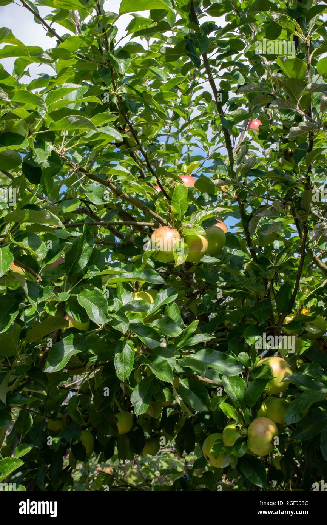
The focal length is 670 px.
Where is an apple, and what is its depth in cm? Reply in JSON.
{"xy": [261, 436], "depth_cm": 127.4}
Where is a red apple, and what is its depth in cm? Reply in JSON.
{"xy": [164, 243], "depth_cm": 130.6}
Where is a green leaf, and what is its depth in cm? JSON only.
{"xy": [33, 217], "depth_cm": 113.3}
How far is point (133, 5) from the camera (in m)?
1.264
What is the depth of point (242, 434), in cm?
130.1
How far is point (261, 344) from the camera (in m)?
1.450
